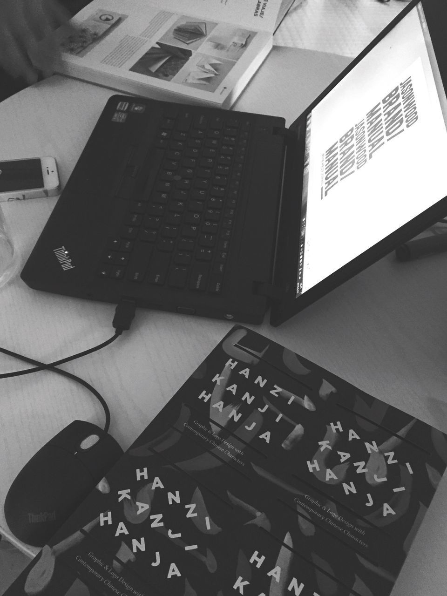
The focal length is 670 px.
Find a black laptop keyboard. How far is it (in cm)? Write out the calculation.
Location: (180, 202)
Opposite edges: (149, 282), (216, 111)
Size in pixels = √((216 − 149)² + (282 − 111)²) = 184 px
Real size ≈ 21.0 cm
Depth = focal length × real size ÷ size in pixels = 670 × 21.0 ÷ 184 = 76.5 cm
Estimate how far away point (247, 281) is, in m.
0.709
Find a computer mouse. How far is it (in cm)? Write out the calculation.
Location: (57, 481)
Opposite edges: (14, 533), (102, 430)
Size in pixels = √((102 − 14)² + (533 − 430)²) = 135 px
Real size ≈ 11.7 cm
Depth = focal length × real size ÷ size in pixels = 670 × 11.7 ÷ 135 = 58.1 cm
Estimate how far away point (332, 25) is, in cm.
110.1
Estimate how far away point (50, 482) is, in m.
0.571
